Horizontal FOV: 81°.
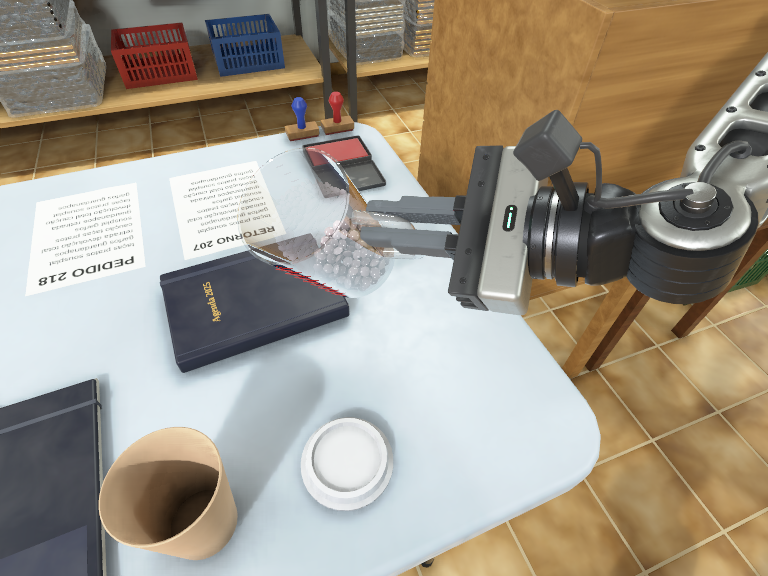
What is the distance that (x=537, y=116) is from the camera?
2.160ft

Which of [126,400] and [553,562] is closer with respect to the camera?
[126,400]

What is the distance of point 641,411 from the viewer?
131.4 cm

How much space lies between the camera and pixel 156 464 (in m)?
0.380

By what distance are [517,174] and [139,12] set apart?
2.554m

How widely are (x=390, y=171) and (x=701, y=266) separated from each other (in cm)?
60.6

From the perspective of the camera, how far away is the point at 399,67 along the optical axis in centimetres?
219.7

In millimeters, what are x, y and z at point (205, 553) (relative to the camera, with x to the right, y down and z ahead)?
(-152, 226, 385)

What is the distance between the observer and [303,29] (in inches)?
97.20

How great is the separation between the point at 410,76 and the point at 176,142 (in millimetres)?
1399

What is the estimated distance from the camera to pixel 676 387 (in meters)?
1.369

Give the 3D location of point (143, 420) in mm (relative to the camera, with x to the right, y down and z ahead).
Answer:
(-258, 142, 486)

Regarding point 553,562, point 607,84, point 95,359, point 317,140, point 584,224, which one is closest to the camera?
point 584,224

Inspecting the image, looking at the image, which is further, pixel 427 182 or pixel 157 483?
pixel 427 182

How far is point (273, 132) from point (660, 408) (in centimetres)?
200.2

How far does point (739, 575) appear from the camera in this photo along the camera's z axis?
1.048 m

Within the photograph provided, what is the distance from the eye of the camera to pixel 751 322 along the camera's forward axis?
1.542 meters

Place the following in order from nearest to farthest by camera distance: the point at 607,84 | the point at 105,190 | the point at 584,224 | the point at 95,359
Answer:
the point at 584,224
the point at 95,359
the point at 607,84
the point at 105,190

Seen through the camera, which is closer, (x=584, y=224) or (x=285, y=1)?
(x=584, y=224)

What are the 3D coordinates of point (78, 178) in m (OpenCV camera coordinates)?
(-0.515, -0.185, 0.763)

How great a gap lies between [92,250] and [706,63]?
899mm

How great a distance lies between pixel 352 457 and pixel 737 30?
0.727 m

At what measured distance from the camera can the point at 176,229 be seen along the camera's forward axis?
2.251 feet
